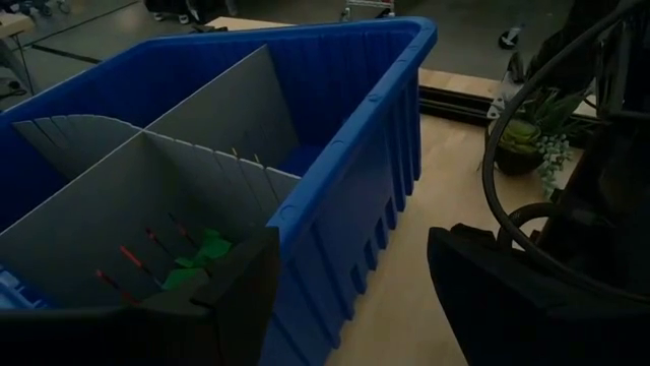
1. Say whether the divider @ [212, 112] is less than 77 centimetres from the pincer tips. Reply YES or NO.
YES
